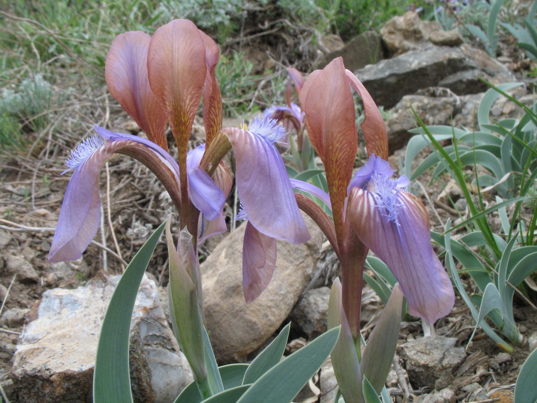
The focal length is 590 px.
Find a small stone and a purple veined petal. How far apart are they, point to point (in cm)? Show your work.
Small stone: pixel (430, 359), depth: about 25.4 cm
Purple veined petal: pixel (405, 250), depth: about 16.6 cm
Gap in the image plane: about 6.3 cm
Depth gap = 25.4 - 16.6 = 8.8 cm
Distance = sqrt(gap in the image plane^2 + depth gap^2) = sqrt(6.3^2 + 8.8^2) = 10.8 cm
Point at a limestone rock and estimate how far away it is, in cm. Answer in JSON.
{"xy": [432, 73], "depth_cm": 54.6}
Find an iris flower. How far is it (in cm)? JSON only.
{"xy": [370, 199], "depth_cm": 17.3}
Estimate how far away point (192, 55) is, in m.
0.182
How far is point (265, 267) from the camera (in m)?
0.199
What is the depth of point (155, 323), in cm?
26.4
